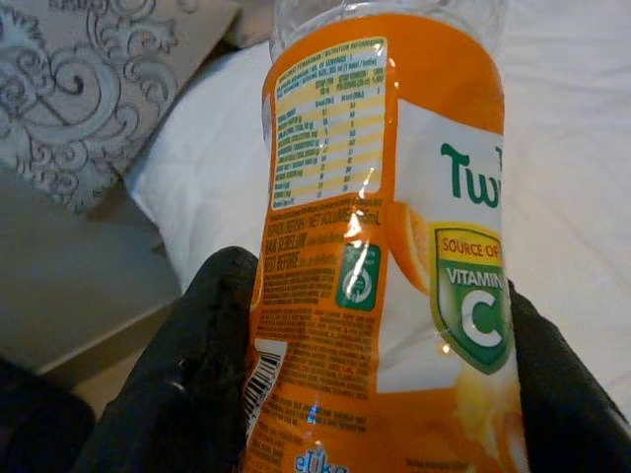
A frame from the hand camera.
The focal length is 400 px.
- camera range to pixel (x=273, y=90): 3 in
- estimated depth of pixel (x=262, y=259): 3 in
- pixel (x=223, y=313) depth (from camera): 3 in
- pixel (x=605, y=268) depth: 8 in
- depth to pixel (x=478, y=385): 2 in
